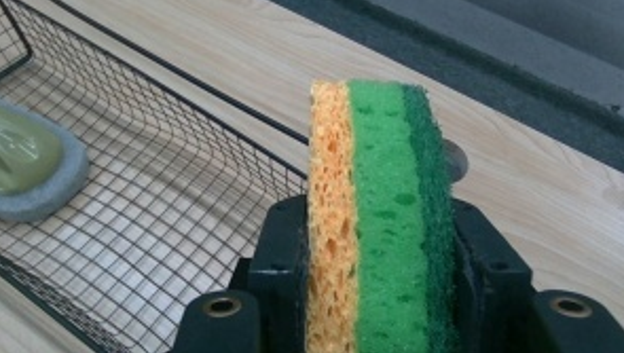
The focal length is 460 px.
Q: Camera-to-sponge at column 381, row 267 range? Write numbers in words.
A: three inches
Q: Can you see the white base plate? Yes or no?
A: no
